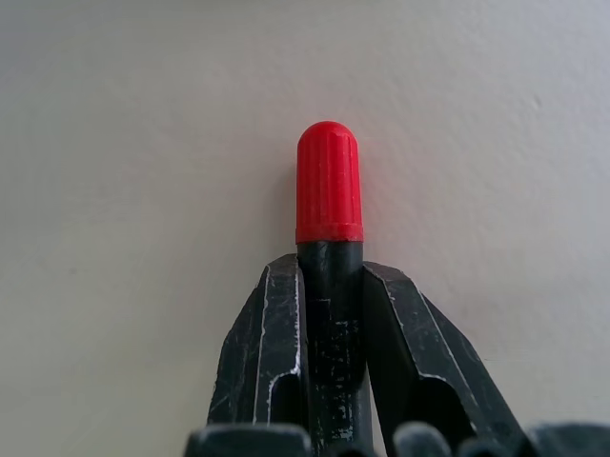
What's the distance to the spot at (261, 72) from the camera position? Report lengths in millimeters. Roughly 116 mm from the viewpoint.
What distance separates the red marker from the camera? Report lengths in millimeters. 92 mm.
